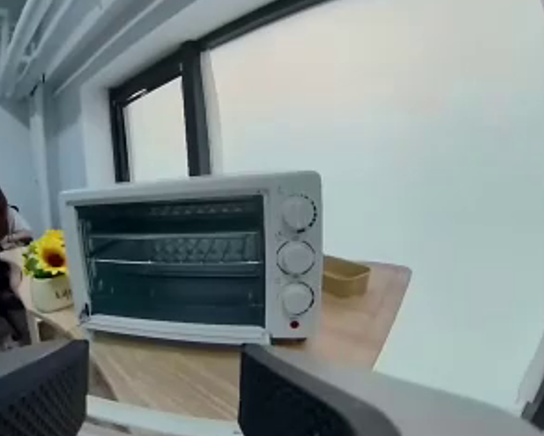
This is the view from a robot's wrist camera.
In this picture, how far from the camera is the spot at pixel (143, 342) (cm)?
41.3 cm or so.
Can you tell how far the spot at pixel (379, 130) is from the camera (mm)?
Approximately 1078 mm.
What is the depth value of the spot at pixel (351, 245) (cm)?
Approximately 121.4 cm.
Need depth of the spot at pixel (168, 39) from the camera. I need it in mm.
Maybe 1273 mm.
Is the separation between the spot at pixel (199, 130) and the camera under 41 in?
no
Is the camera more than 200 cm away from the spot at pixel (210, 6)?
no
